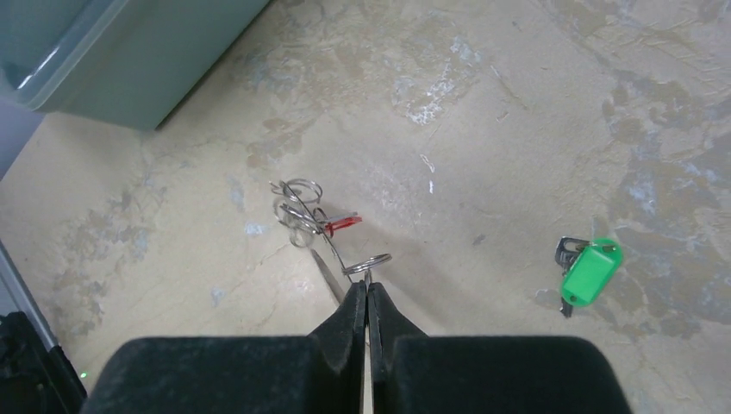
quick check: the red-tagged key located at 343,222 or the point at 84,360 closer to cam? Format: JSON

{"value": "red-tagged key located at 343,222"}

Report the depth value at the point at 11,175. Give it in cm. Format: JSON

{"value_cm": 45.6}

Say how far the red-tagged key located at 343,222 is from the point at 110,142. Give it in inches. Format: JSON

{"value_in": 11.6}

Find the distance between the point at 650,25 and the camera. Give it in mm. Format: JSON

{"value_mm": 253}

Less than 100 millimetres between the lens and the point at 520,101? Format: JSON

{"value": false}

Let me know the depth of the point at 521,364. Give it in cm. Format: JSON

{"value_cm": 3.2}

